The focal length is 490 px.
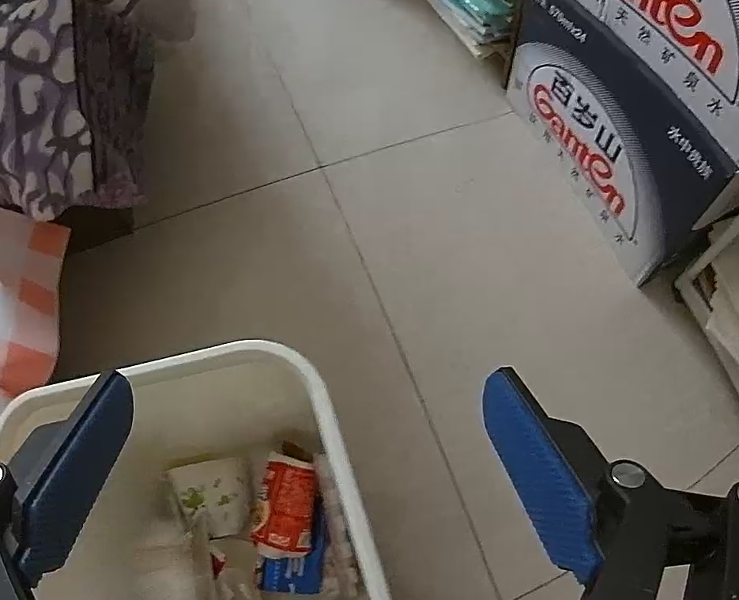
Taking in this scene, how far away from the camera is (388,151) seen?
660 mm

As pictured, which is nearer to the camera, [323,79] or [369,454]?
[369,454]

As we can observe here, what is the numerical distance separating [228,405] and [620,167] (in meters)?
0.498

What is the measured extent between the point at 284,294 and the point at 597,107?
0.440 metres

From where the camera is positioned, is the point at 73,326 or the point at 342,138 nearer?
the point at 73,326

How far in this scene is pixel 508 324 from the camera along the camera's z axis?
0.556 metres

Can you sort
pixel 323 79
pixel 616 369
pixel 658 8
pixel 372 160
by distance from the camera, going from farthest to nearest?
1. pixel 323 79
2. pixel 372 160
3. pixel 616 369
4. pixel 658 8

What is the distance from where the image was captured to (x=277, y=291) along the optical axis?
1.874ft

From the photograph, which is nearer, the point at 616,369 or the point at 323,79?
the point at 616,369

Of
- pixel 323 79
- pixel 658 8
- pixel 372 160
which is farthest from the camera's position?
pixel 323 79

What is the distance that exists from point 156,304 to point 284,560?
33.9 cm

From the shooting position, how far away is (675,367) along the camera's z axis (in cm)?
52.6

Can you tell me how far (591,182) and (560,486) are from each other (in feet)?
1.940

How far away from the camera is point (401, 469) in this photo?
0.490 meters

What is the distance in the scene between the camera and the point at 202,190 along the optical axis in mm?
632

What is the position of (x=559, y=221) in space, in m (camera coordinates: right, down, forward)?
(0.257, -0.098, 0.613)

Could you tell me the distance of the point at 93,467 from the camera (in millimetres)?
83

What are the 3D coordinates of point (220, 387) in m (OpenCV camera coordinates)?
(-0.090, 0.055, 0.288)

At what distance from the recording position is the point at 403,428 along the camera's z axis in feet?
1.666

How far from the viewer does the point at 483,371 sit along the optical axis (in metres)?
0.534

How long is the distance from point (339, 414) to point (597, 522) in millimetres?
457

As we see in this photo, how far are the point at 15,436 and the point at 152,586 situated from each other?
0.202 m

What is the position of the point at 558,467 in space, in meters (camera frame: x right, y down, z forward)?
(0.035, 0.031, 0.082)
